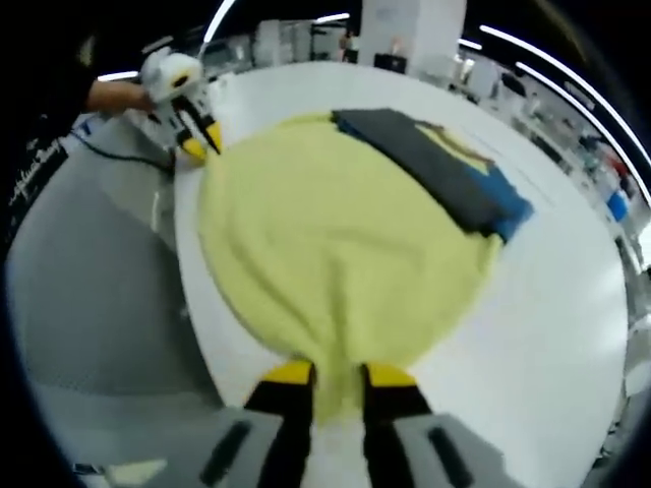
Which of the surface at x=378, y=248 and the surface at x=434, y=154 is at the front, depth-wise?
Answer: the surface at x=378, y=248
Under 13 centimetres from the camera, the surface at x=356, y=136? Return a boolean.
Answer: false
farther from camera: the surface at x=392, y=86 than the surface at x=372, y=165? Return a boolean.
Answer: true
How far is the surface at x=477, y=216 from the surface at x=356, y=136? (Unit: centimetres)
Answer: 19.6 centimetres
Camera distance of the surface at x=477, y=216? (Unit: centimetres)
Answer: 18.4 centimetres
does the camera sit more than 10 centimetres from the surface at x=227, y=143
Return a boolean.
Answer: true
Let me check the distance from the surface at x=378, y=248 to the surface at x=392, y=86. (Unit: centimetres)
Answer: 75.8 centimetres
